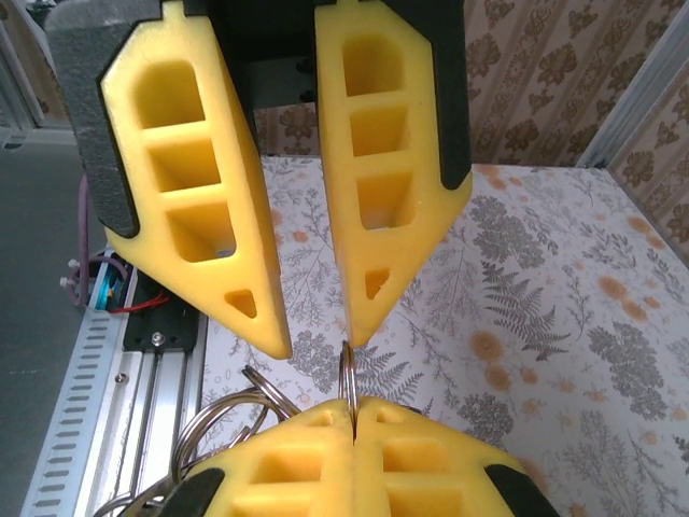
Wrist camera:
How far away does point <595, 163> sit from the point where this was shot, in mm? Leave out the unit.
855
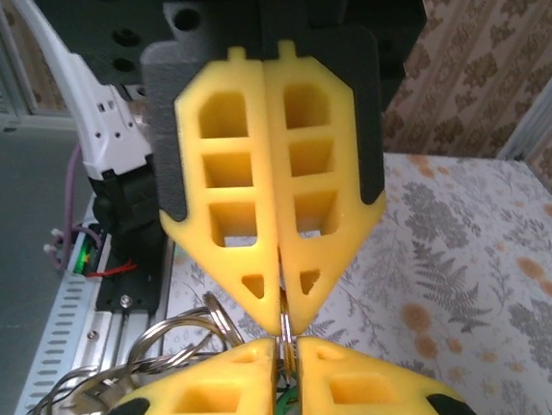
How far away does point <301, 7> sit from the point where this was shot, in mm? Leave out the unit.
82
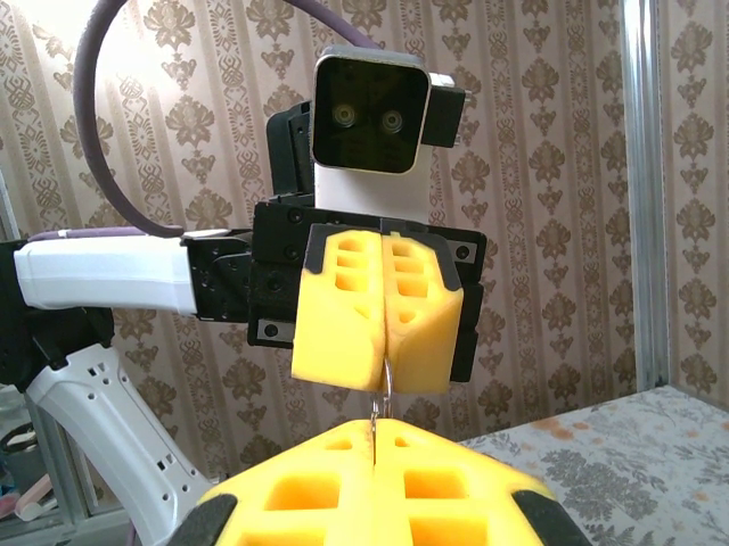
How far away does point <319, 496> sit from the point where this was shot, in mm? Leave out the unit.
73
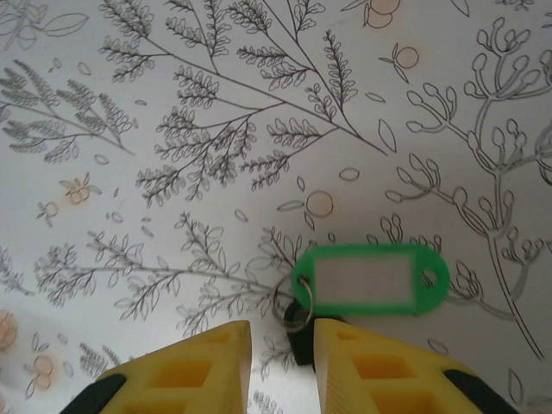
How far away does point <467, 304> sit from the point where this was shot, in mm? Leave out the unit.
104
